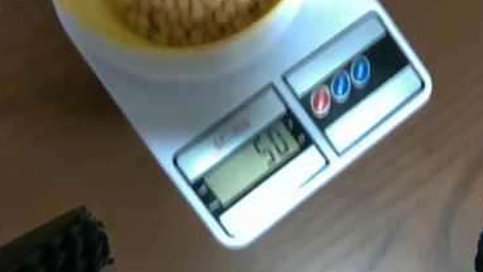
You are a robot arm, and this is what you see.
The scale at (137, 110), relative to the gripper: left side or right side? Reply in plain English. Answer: To bring the tool in line with the scale at (137, 110), nudge it left.
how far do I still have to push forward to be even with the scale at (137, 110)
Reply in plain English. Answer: The scale at (137, 110) lies ahead of the gripper tips, along the gripper axis, by 0.124 m.
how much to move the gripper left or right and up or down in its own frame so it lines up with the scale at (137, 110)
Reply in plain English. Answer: Aligning the claw with the scale at (137, 110) in gripper coordinates takes 0.083 m left and 0.036 m down.
